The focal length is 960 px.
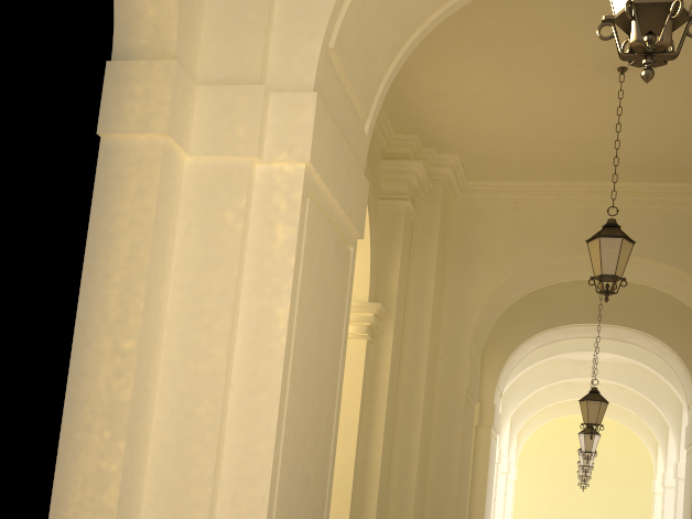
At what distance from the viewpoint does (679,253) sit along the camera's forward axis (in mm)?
13505

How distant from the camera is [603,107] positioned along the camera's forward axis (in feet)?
38.1

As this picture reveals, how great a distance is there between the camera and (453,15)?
1000cm

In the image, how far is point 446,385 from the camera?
44.9ft

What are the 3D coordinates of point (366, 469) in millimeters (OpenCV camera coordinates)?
(258, 2624, 11858)

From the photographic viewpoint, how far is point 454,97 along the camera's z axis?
38.5 feet

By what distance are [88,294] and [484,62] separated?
6.63 metres

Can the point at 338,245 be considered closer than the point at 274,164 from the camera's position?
No

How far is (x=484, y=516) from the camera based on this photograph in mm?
17392

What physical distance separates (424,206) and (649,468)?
28.1 metres

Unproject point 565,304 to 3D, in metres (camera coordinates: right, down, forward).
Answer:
(4.12, 0.86, 18.18)

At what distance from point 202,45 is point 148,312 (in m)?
1.70

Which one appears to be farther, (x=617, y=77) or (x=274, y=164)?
(x=617, y=77)

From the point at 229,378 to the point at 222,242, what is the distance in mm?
780

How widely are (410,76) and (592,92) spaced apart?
2.05 meters

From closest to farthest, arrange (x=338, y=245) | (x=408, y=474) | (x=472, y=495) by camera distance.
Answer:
(x=338, y=245) → (x=408, y=474) → (x=472, y=495)

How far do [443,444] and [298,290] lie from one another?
8.35 meters

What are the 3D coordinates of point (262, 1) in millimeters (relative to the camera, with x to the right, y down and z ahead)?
(-491, -1497, 5959)

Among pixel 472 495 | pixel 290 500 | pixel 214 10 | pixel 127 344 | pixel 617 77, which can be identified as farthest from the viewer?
pixel 472 495

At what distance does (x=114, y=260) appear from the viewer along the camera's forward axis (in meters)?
5.38

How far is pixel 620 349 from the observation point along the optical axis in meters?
22.8

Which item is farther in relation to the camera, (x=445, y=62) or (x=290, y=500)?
(x=445, y=62)

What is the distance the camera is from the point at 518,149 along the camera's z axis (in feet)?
42.7
